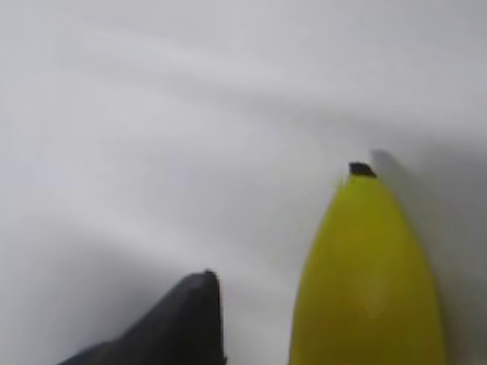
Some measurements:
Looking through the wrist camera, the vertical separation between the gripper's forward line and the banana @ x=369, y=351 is 1 cm down.
